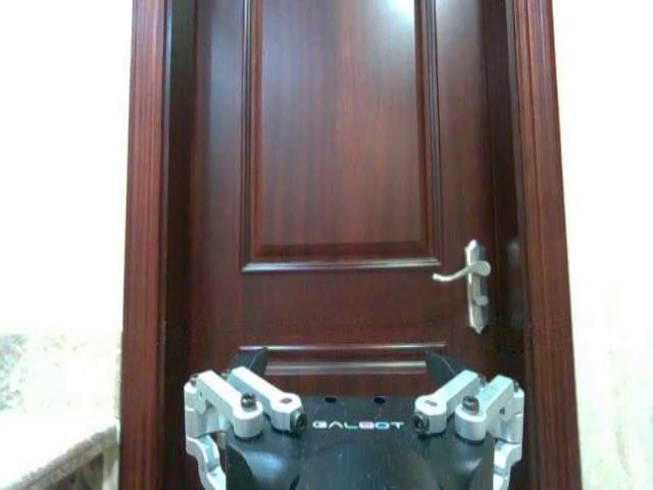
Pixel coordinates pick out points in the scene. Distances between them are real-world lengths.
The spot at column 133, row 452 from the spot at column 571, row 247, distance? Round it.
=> Around 0.85 m
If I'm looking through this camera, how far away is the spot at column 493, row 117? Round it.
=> Around 0.70 m
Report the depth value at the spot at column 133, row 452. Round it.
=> Around 0.60 m
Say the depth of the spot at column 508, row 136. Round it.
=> Around 0.65 m
